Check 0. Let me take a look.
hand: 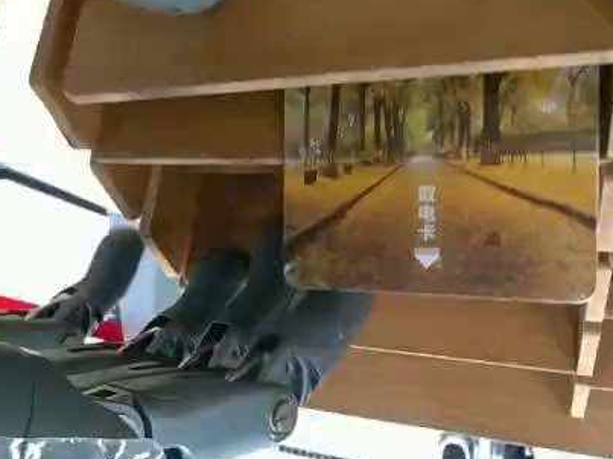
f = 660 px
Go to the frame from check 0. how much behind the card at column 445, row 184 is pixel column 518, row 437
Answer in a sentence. With the card at column 445, row 184 set to zero depth, pixel column 518, row 437 sits at 7.2 centimetres.
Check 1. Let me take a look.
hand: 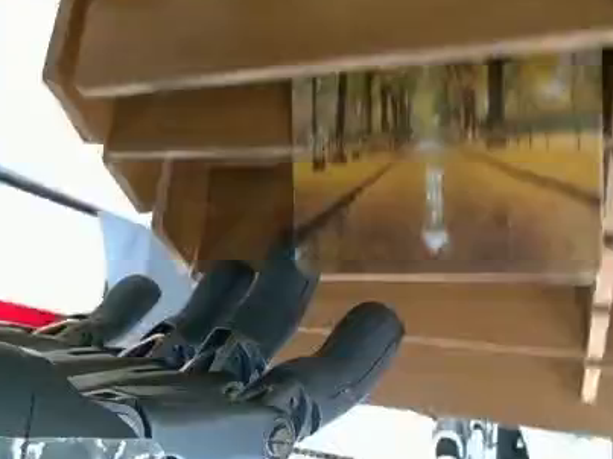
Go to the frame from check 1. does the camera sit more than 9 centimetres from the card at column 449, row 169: yes
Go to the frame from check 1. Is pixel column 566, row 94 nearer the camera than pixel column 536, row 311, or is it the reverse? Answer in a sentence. Between pixel column 566, row 94 and pixel column 536, row 311, the one that comes first in depth is pixel column 566, row 94.
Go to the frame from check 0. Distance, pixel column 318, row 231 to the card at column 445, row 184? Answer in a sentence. Between pixel column 318, row 231 and the card at column 445, row 184, the distance is 2.6 centimetres.
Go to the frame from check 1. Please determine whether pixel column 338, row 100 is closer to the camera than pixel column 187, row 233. yes
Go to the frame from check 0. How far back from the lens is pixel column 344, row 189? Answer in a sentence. The camera sees pixel column 344, row 189 at a depth of 13.1 centimetres.
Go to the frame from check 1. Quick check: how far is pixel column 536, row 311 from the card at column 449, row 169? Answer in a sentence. The straight-line distance between pixel column 536, row 311 and the card at column 449, row 169 is 7.1 centimetres.
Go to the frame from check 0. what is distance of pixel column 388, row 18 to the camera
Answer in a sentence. From the look of it, pixel column 388, row 18 is 10.6 centimetres from the camera.
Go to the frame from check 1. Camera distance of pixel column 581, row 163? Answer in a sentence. Seen from the camera, pixel column 581, row 163 lies at a depth of 11.9 centimetres.
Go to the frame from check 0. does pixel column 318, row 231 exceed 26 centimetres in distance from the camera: no
